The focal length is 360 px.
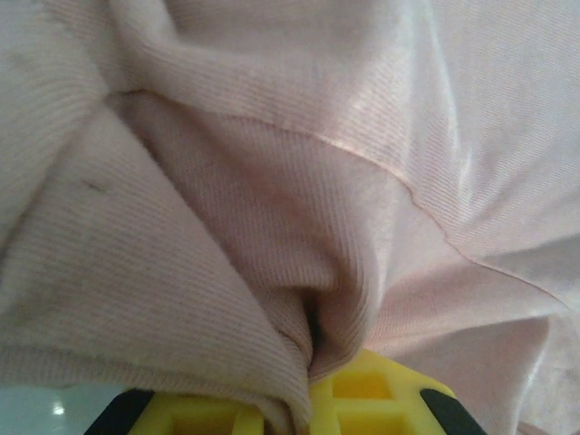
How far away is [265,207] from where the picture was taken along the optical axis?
0.216 feet

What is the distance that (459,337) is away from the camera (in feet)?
0.42

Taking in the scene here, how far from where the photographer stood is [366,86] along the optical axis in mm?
63

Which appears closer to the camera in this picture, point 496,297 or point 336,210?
point 336,210

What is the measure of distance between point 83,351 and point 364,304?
0.05m

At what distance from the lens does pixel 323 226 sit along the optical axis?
64mm

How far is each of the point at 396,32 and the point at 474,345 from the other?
0.373 feet

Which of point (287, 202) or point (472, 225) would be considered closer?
point (287, 202)

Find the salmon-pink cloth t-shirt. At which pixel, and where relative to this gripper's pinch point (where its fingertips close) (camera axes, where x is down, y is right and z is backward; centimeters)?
[272,227], offset (-3.3, -0.3, 2.8)

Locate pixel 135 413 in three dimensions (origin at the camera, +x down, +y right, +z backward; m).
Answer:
(0.031, -0.024, -0.057)

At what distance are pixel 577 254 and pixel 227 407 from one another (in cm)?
13.4

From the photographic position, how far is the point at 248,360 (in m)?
0.05

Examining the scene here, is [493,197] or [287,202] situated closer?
[287,202]

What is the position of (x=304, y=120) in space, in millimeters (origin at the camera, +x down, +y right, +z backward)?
(-17, 4, -60)

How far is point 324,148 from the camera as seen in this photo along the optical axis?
2.44 inches

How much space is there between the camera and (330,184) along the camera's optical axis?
6.3 cm

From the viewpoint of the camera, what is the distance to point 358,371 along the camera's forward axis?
7.1cm
